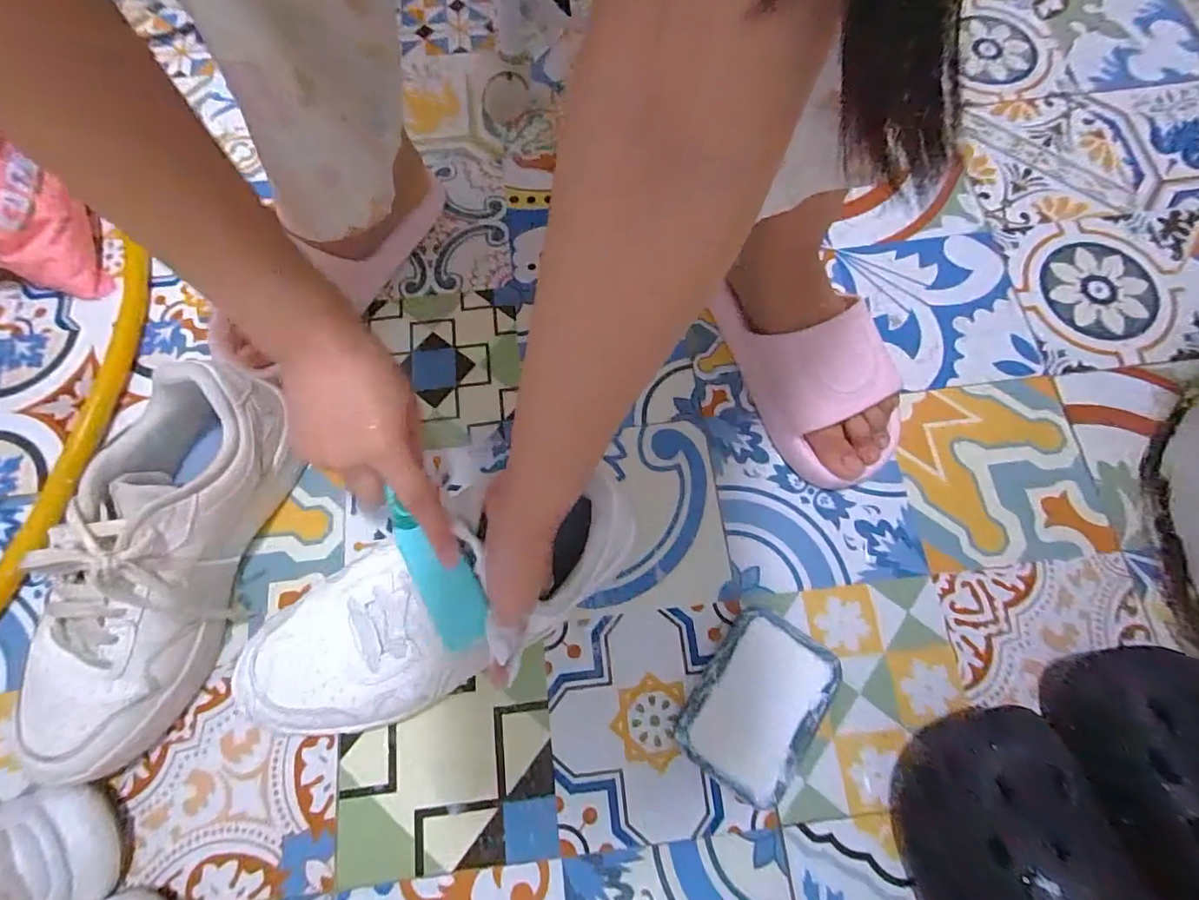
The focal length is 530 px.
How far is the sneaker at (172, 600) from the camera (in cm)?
37.0
